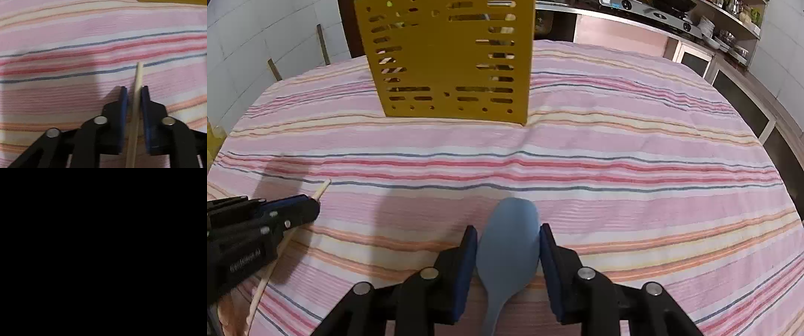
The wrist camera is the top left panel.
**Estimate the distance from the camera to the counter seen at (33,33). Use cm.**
Close to 15.3 cm.

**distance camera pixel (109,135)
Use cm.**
Around 7.9 cm.

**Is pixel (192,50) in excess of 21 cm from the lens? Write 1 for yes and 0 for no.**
0

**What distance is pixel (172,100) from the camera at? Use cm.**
The camera is 11.9 cm from pixel (172,100).

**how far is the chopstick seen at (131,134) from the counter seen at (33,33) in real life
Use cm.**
I get 13.9 cm.

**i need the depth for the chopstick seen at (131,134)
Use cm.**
11.3 cm, roughly.

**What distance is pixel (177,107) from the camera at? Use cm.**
Pixel (177,107) sits about 11.6 cm away.

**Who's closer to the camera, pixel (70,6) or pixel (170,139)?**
Pixel (170,139) is closer.

